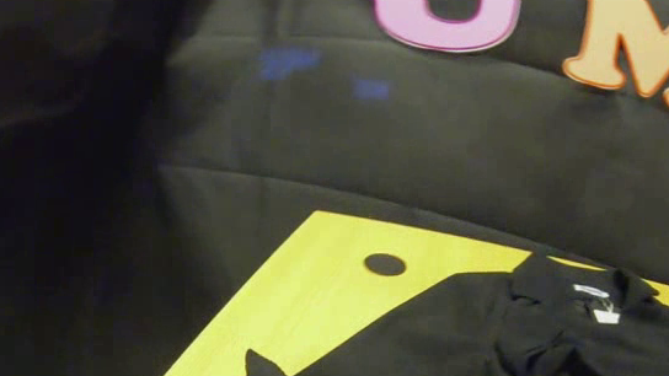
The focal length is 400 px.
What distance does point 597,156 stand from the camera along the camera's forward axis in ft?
1.815

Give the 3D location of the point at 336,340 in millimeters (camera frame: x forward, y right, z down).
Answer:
(299, 0, 143)

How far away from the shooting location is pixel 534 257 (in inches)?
17.40

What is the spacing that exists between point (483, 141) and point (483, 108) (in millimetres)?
66

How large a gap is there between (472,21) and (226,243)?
0.711 meters

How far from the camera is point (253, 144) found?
774 millimetres

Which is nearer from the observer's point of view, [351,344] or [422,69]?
[351,344]

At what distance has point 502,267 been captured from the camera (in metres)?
0.451

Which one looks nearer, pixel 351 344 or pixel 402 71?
pixel 351 344

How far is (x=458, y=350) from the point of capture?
0.906ft

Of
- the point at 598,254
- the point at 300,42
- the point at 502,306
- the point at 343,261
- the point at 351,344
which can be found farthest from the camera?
the point at 300,42

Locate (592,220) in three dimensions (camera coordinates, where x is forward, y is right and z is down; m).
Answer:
(0.573, 0.444, 0.036)

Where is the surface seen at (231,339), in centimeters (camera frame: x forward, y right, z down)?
(29.3, -8.9, 13.8)

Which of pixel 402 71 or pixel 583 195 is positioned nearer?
pixel 583 195

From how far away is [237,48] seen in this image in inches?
28.95

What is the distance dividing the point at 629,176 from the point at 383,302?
1.678 ft

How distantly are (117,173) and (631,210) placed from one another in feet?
2.941

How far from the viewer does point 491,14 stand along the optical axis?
0.588 m

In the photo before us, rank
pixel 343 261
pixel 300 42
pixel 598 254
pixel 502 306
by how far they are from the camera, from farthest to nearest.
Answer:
pixel 300 42
pixel 598 254
pixel 343 261
pixel 502 306

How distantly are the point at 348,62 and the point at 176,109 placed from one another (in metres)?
0.370

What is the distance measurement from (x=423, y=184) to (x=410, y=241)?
20.8cm

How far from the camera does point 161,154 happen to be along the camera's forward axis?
0.780 metres

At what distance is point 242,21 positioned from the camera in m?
0.726
